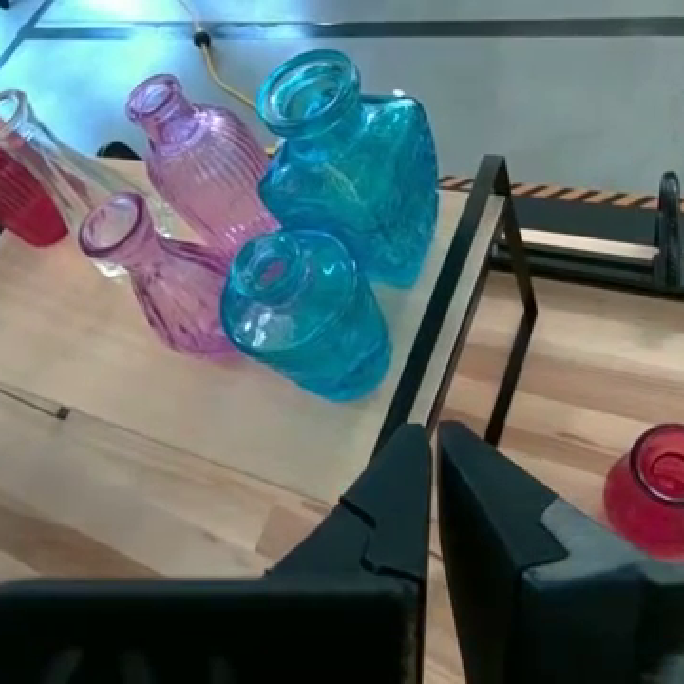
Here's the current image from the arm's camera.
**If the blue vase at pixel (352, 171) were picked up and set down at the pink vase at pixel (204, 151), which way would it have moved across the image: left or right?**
left

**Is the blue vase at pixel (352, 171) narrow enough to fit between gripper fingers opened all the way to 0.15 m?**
yes

